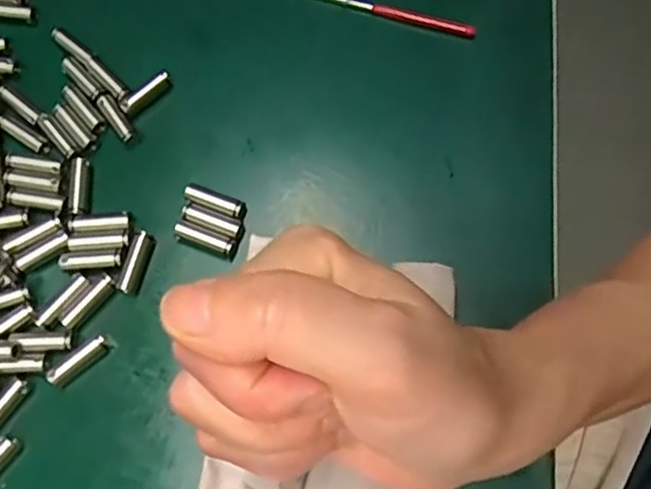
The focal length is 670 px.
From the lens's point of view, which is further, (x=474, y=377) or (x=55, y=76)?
(x=55, y=76)

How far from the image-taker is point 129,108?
284mm

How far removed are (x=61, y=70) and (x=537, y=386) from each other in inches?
9.33

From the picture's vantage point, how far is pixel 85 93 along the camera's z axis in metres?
0.287

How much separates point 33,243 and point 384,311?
0.178 metres

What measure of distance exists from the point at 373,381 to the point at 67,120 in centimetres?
20.3

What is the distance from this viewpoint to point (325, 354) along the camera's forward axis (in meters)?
0.143

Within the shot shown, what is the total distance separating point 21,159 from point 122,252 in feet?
0.207

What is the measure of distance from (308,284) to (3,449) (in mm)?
164

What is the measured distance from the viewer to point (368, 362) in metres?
0.143

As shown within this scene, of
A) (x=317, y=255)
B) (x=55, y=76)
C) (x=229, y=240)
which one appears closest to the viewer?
(x=317, y=255)

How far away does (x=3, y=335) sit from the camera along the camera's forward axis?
0.840ft

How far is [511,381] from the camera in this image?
0.171 metres

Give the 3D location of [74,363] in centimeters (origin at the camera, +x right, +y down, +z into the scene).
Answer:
(-9.4, 4.5, 25.2)

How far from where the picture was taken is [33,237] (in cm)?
26.8

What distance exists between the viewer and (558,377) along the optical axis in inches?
7.10

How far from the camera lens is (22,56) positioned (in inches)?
11.70

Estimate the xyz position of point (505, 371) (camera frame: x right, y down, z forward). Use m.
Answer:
(0.045, 0.032, 0.172)

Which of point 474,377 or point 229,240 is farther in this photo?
point 229,240

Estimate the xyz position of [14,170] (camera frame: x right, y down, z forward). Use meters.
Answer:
(-0.130, -0.031, 0.277)

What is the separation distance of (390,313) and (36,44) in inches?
9.22

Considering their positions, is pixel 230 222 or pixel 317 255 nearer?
pixel 317 255

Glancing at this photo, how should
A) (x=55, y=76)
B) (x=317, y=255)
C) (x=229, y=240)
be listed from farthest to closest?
(x=55, y=76), (x=229, y=240), (x=317, y=255)
